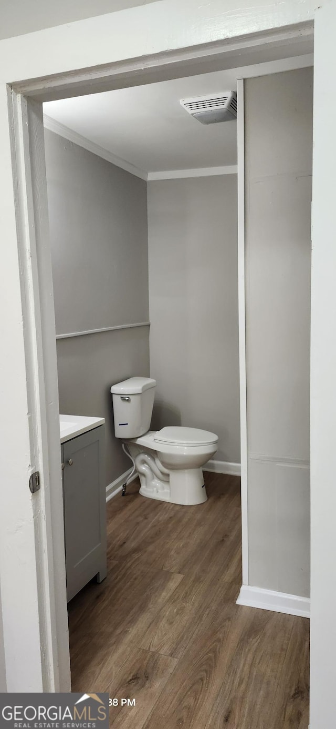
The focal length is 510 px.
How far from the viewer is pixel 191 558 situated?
107 inches

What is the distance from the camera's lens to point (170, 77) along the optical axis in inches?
46.3

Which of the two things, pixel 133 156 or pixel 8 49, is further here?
pixel 133 156

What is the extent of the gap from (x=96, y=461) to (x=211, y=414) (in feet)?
5.81

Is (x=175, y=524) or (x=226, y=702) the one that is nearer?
(x=226, y=702)

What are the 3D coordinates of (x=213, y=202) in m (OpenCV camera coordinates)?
(0.34, -1.22, 3.83)

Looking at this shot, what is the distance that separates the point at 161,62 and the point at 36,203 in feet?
1.51

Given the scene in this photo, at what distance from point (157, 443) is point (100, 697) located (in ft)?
5.74

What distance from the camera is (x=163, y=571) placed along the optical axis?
258cm

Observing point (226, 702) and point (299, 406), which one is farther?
point (299, 406)

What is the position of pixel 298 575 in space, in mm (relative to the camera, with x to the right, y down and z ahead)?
(568, 918, 2221)

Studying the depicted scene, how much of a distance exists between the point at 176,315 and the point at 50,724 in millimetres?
3057

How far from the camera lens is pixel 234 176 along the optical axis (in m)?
3.71

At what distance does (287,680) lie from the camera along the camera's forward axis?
6.03 feet

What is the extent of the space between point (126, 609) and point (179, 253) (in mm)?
2608

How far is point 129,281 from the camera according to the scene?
3.73m

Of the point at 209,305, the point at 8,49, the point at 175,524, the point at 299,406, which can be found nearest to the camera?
the point at 8,49

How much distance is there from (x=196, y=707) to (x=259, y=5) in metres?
1.99

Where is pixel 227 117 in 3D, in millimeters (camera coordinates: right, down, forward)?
(309, -1292, 2668)

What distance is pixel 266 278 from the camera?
215 centimetres

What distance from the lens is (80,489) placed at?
2.23 meters

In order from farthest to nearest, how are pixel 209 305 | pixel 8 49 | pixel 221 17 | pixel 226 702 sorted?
pixel 209 305, pixel 226 702, pixel 8 49, pixel 221 17

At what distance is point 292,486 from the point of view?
7.19 ft
